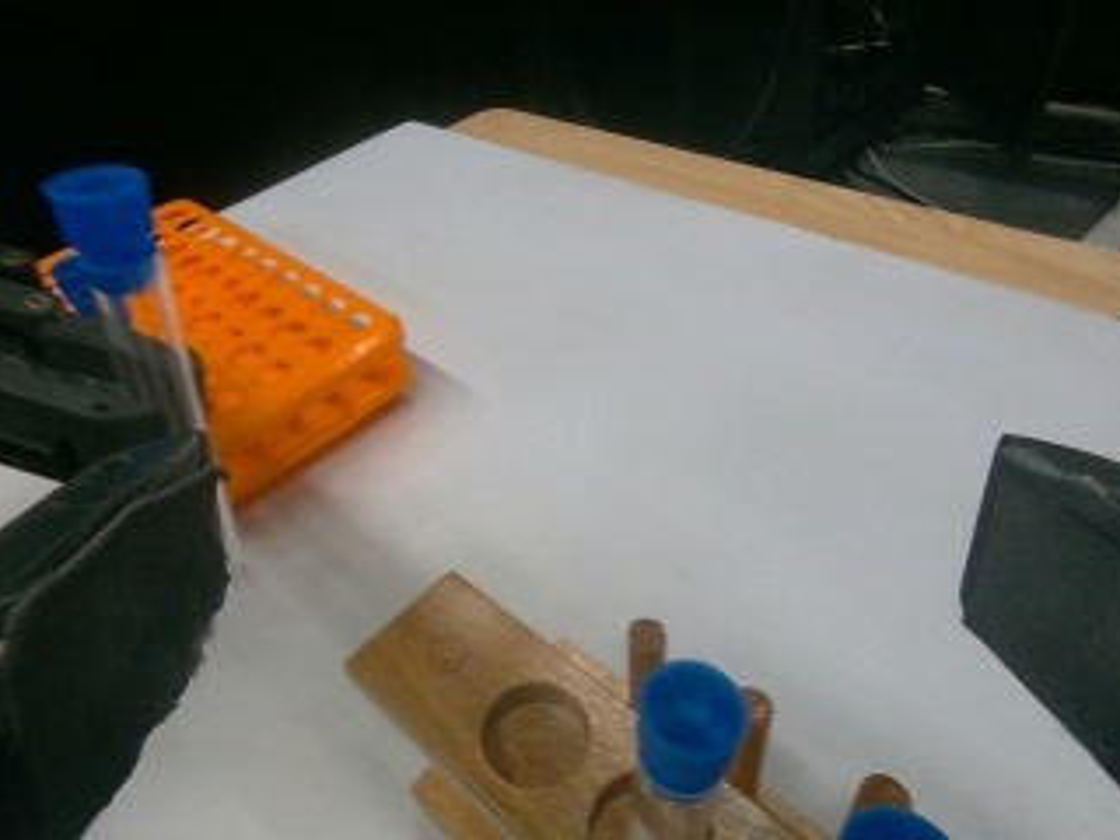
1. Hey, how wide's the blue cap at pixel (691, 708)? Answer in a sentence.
I'd say 1.5 cm.
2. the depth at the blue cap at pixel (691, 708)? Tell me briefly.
About 11.6 cm.
